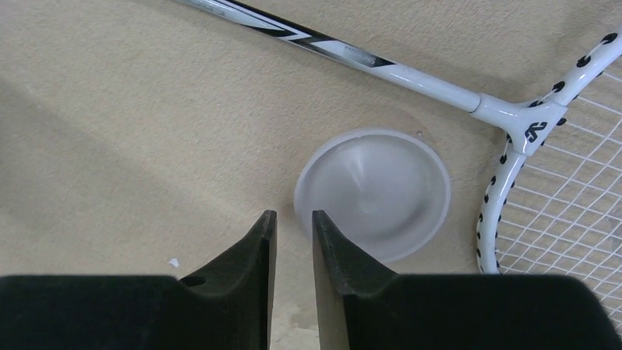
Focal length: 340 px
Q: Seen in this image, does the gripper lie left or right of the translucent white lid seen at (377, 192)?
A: Left.
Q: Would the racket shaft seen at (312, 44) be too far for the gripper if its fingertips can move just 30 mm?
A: Yes.
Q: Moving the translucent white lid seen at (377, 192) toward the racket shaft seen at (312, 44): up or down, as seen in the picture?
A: Up.
